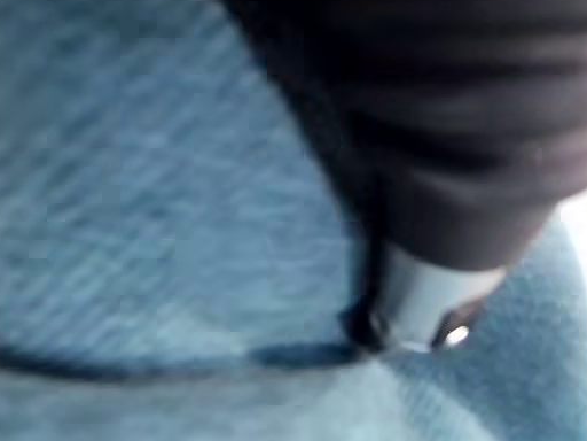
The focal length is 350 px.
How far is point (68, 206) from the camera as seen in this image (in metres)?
0.097

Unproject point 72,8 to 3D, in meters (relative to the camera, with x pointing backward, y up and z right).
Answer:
(-0.083, 0.053, -0.055)

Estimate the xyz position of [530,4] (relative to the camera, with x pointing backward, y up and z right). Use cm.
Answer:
(-8.4, 5.1, 5.6)

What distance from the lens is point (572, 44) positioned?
9.8 cm

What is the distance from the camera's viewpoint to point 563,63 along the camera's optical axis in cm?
9.7

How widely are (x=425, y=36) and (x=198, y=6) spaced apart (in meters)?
0.057

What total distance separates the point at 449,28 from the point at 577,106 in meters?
0.051

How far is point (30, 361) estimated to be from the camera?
0.088m

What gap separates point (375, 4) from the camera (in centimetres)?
8.3

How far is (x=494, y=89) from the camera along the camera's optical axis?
0.098 metres

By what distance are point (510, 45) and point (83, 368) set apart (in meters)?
0.134

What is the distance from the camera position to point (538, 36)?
8.8 cm

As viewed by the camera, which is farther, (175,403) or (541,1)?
(175,403)

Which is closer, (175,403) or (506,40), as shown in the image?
(506,40)

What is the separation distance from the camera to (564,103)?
102 millimetres

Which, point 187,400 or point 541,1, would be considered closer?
point 541,1

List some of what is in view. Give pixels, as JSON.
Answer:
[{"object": "blue cushion", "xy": [108, 191]}]
